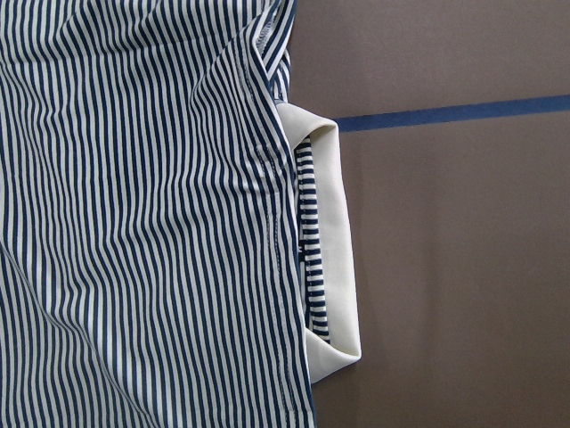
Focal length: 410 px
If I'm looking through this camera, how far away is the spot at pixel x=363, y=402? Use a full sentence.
From where the picture was taken, the spot at pixel x=363, y=402 is about 0.272 m away.
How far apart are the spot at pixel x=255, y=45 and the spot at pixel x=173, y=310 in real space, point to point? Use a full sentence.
Going straight from the spot at pixel x=255, y=45 to the spot at pixel x=173, y=310 covers 0.180 m.
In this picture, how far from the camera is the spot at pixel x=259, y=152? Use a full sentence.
The scene depth at the spot at pixel x=259, y=152 is 0.265 m.
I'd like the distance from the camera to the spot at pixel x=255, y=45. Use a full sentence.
The spot at pixel x=255, y=45 is at a depth of 0.262 m.
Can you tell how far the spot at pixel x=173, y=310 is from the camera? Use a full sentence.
From where the picture was taken, the spot at pixel x=173, y=310 is about 0.273 m away.
